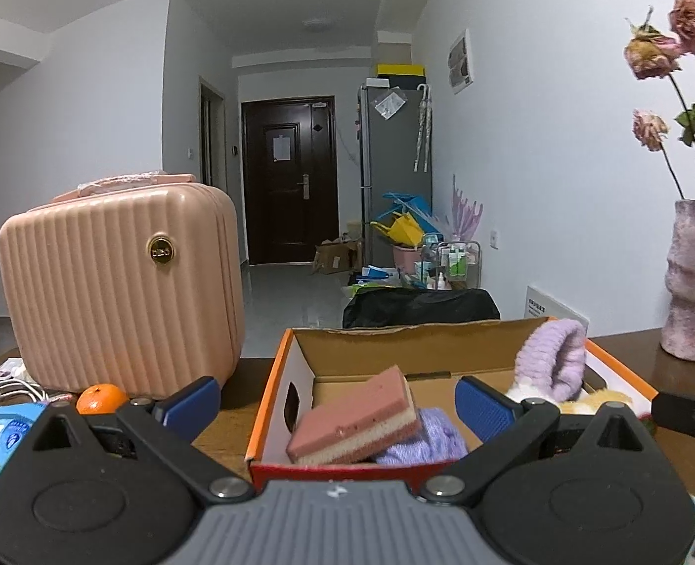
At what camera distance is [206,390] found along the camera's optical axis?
0.124m

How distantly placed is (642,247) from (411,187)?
7.403ft

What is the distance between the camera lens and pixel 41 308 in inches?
12.57

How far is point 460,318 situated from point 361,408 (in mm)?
936

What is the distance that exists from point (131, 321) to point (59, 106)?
3104 millimetres

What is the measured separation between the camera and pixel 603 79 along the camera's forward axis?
761mm

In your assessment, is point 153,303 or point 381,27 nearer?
point 153,303

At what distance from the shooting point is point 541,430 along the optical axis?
0.077 m

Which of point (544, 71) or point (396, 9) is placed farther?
point (396, 9)

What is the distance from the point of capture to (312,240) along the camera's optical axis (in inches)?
187.51

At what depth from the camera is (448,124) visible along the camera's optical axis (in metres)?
2.321

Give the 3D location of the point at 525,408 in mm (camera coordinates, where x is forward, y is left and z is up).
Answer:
(95, -52, -37)

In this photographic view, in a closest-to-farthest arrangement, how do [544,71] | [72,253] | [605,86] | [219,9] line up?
[72,253] → [605,86] → [544,71] → [219,9]

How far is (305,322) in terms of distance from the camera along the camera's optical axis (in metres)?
2.752

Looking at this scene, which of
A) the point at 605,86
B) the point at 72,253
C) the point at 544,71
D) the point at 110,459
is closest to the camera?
the point at 110,459

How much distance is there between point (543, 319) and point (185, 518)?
0.464 meters

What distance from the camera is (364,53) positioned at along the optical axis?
383.5 cm

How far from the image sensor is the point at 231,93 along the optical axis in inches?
152.47

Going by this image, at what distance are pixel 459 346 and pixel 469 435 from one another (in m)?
0.130

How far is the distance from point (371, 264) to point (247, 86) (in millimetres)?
2943

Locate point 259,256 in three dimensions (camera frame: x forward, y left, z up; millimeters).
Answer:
(4753, 1153, 342)

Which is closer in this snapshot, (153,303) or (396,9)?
(153,303)

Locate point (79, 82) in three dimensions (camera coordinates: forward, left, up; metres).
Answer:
(2.032, 2.110, 1.604)
